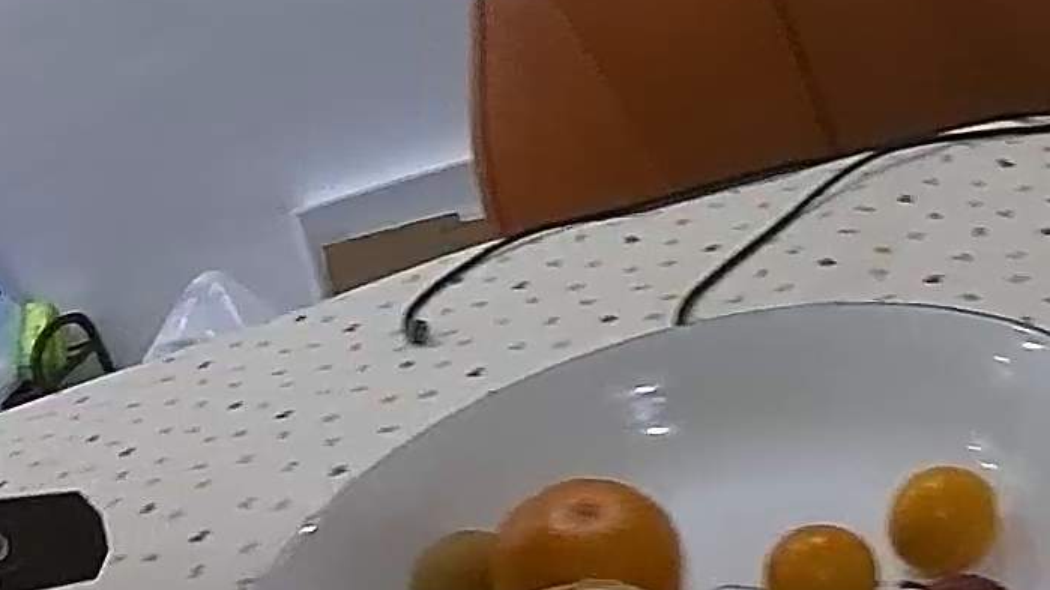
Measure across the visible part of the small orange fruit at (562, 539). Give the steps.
Physical size ~ 4.0 cm
Opposite edges: (496, 536), (679, 546)
Size in the image = sqrt((679 - 496)**2 + (546 - 536)**2) = 183 px
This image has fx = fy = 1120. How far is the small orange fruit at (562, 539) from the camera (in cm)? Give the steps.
Distance from the camera = focal length * physical size / size in the image = 1120 * 4.0 / 183 = 24.5 cm
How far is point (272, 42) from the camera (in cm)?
168.9
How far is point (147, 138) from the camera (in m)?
1.77
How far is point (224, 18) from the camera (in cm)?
167.2
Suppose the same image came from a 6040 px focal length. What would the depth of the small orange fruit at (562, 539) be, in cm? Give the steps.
Distance from the camera = focal length * physical size / size in the image = 6040 * 4.0 / 183 = 132.0 cm
